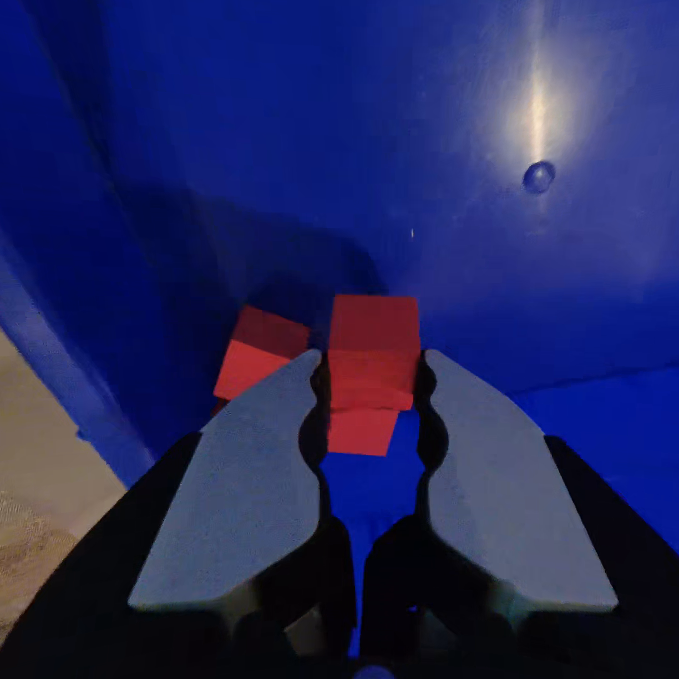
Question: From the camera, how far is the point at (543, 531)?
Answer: 68 millimeters

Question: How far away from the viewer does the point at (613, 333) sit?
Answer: 176 millimeters

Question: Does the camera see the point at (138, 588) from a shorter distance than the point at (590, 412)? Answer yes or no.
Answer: yes

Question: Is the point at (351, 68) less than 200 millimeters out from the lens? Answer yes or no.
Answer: yes

